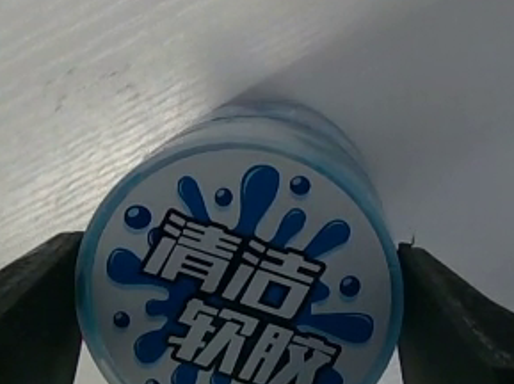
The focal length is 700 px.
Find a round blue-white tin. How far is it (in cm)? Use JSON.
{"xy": [239, 280], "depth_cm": 13.3}
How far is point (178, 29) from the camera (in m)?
0.198
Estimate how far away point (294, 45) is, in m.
0.196
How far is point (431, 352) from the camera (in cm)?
11.2
